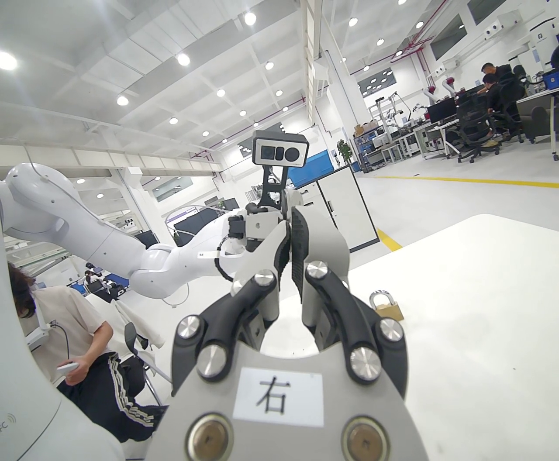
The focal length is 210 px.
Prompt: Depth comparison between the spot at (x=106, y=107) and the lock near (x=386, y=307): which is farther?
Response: The spot at (x=106, y=107).

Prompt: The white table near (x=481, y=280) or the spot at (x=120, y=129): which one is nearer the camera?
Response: The white table near (x=481, y=280).

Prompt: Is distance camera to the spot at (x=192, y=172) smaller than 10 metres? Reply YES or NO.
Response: YES.

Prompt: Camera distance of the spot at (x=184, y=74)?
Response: 3.74 metres.

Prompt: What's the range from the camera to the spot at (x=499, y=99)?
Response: 2.88 metres.

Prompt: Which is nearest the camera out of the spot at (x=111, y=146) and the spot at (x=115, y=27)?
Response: The spot at (x=115, y=27).

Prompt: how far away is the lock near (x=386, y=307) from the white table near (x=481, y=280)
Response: 0.16 metres.

